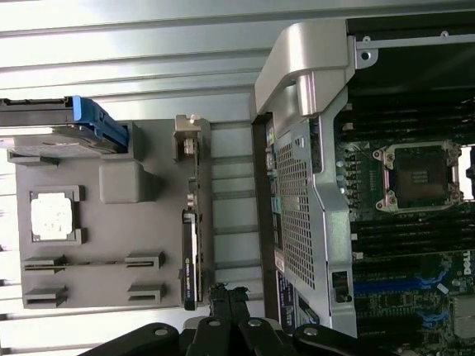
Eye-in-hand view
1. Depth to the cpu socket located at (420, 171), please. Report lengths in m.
approximately 0.353 m
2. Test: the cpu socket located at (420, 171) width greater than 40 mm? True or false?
true
